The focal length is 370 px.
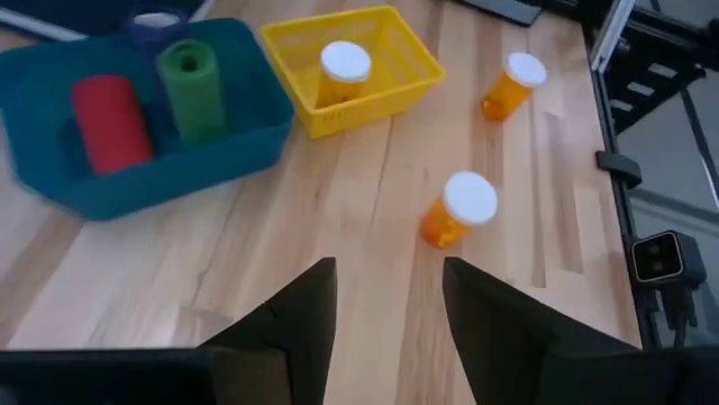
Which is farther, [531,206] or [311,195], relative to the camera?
[531,206]

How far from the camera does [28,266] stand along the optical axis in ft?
0.846

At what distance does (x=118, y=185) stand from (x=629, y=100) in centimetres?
82.1

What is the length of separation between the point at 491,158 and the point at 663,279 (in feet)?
0.648

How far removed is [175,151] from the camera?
1.043 feet

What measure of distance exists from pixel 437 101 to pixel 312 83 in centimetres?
14.7

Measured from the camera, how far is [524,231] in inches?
14.61

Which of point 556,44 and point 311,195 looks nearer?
point 311,195

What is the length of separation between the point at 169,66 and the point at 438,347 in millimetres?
285

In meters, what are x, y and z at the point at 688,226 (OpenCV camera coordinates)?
(1.538, 0.095, 1.697)

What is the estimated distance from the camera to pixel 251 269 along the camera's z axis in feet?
0.959

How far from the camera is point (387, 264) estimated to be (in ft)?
1.052

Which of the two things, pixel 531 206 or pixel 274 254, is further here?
pixel 531 206

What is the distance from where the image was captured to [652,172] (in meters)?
1.813

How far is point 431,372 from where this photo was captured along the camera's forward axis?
0.944 feet

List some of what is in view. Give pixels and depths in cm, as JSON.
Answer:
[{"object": "yellow tray", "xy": [388, 46], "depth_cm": 41.0}, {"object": "red bottle", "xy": [110, 122], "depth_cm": 28.0}, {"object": "green bottle", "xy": [193, 90], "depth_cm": 24.2}, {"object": "blue tray", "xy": [67, 186], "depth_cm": 22.7}]

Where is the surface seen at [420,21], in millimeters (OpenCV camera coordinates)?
(80, -250, 492)

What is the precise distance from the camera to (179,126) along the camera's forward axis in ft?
0.921
